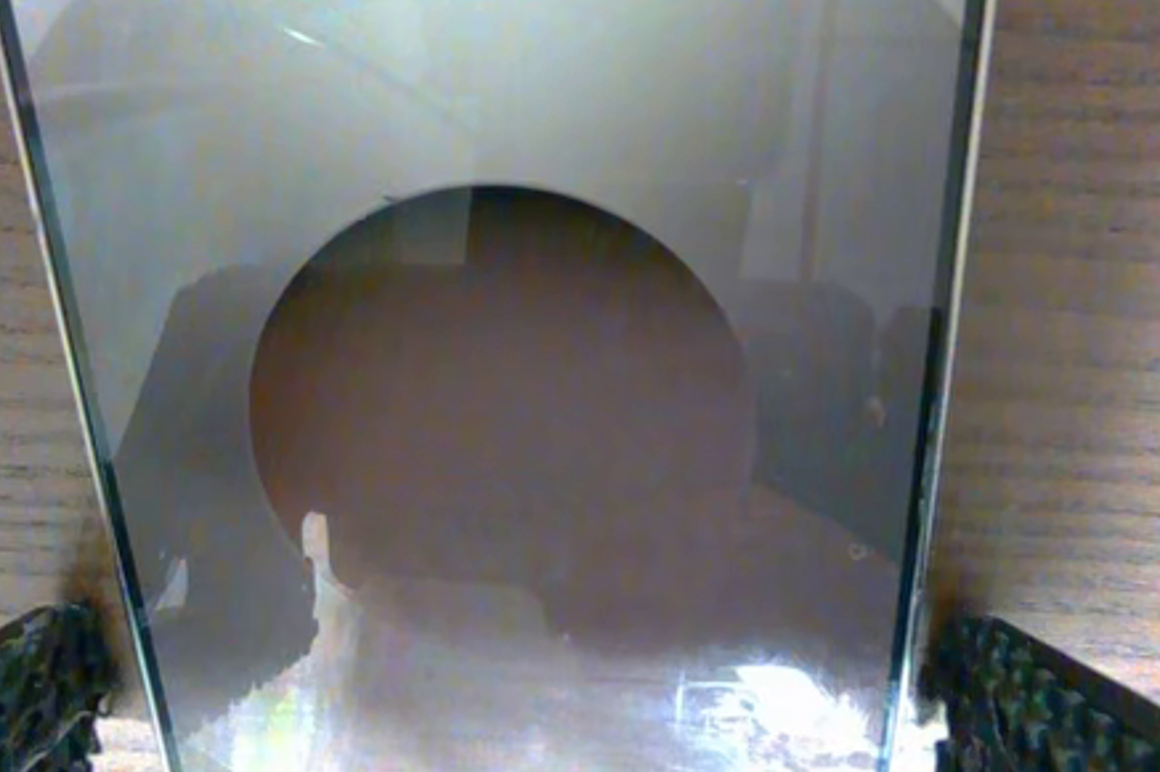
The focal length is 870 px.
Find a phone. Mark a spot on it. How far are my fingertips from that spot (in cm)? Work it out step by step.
Where the fingertips would meet: at (534, 664), depth ≈ 9.5 cm
Phone: at (497, 147), depth ≈ 7.2 cm
Forward = object depth - fingertip depth = 7.2 - 9.5 = -2.3 cm
Right of the fingertips ≈ -0.3 cm
Down from the fingertips ≈ -5.1 cm
Distance = √(forward² + right² + down²) = √((-2.3)² + (-0.3)² + (-5.1)²) = 5.6 cm
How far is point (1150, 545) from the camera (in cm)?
9.1
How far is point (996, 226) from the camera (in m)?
0.080
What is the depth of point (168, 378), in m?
0.080
